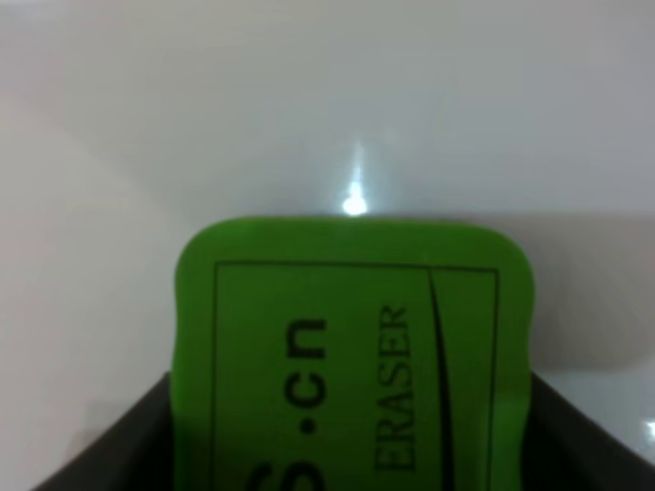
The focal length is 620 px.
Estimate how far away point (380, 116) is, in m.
0.13
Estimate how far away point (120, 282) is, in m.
0.13
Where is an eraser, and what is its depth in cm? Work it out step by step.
Position in the image: (353, 358)
Edge pixels: (174, 353), (528, 353)
Size in the image = 528 − 174 = 354 px
Real size ≈ 5.4 cm
Distance from the camera = focal length × real size / size in the image = 620 × 5.4 / 354 = 9.5 cm
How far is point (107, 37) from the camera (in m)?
0.12
